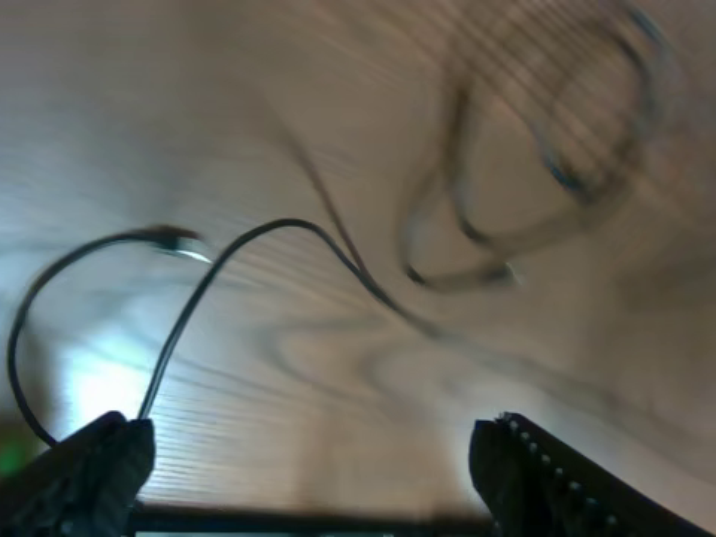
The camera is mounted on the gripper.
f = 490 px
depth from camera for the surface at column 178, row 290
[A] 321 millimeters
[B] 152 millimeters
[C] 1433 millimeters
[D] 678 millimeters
A

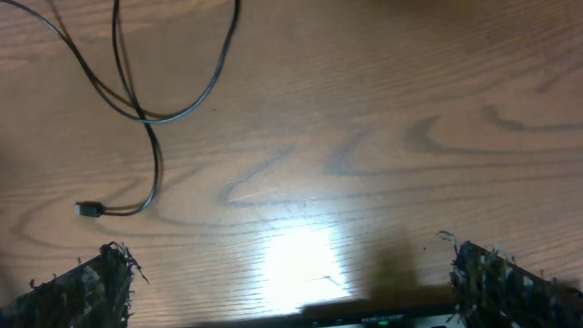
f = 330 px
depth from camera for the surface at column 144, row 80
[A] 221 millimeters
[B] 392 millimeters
B

